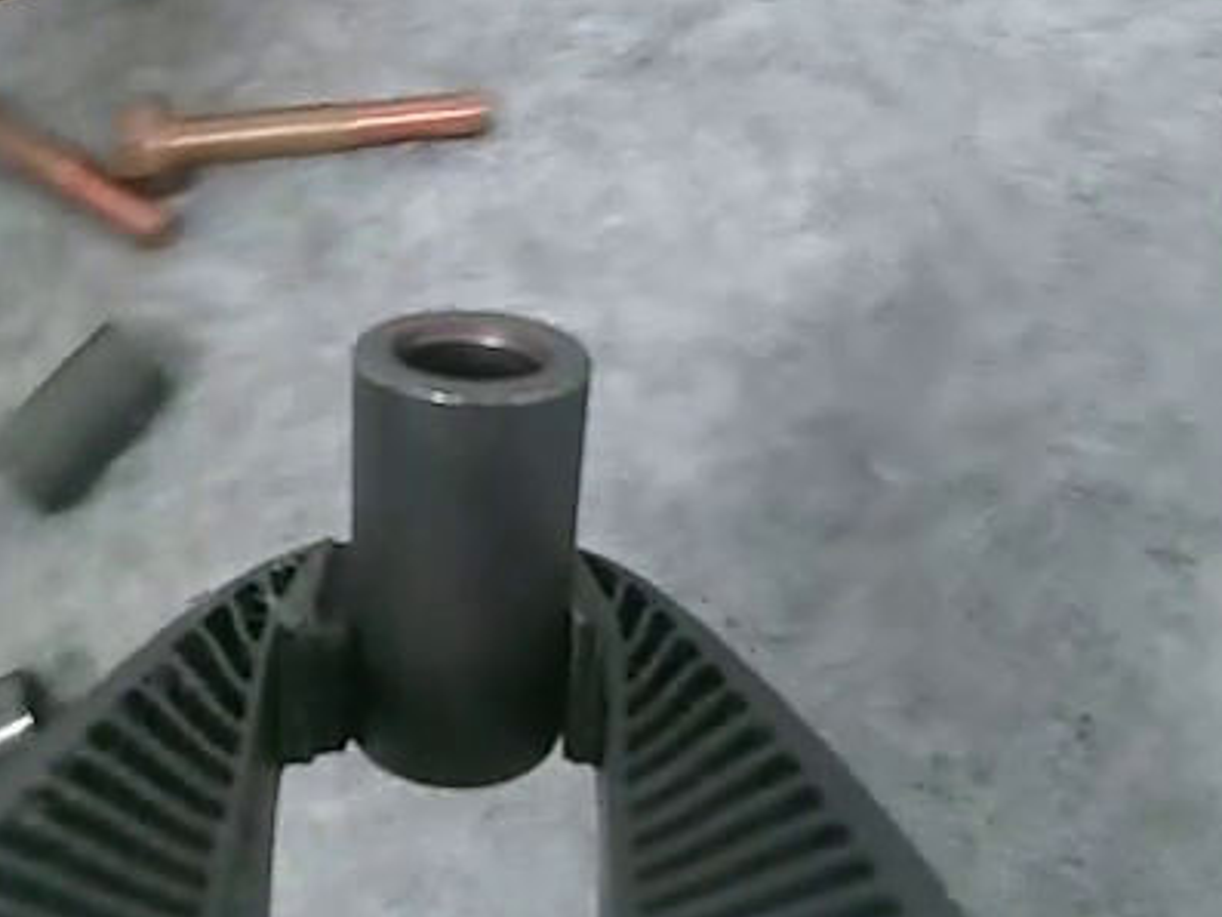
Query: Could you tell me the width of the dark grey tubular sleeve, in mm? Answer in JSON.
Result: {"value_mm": 20}
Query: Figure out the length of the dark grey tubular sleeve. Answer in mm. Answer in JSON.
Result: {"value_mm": 43}
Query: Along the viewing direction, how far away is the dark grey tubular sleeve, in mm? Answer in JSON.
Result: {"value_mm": 115}
